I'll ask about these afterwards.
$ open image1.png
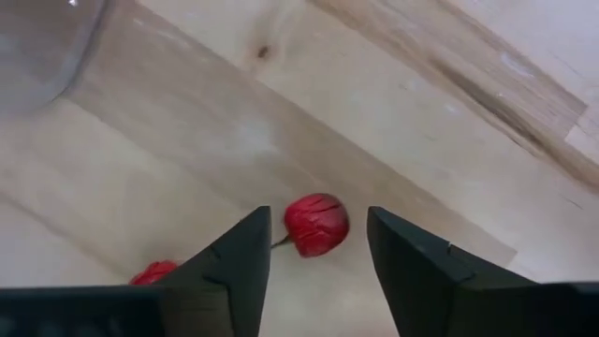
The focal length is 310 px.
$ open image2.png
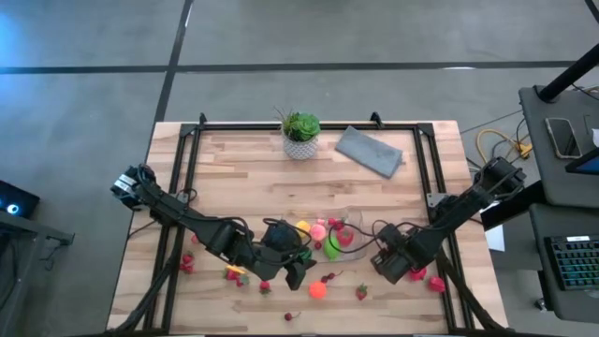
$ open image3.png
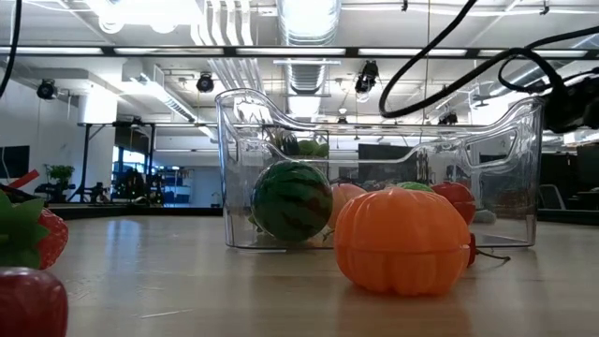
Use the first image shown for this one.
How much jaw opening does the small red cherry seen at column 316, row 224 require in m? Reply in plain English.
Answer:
Around 0.024 m, I'd say.
